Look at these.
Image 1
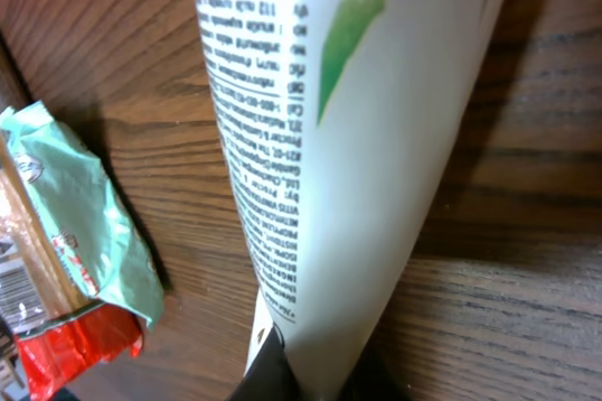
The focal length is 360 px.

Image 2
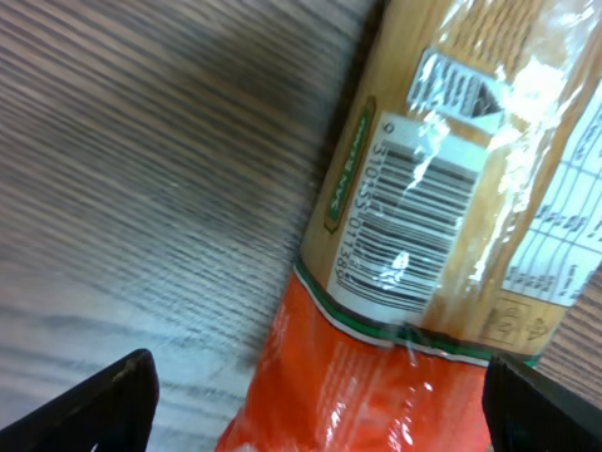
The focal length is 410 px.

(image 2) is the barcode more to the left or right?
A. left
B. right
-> B.
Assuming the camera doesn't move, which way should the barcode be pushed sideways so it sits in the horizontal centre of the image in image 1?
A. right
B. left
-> A.
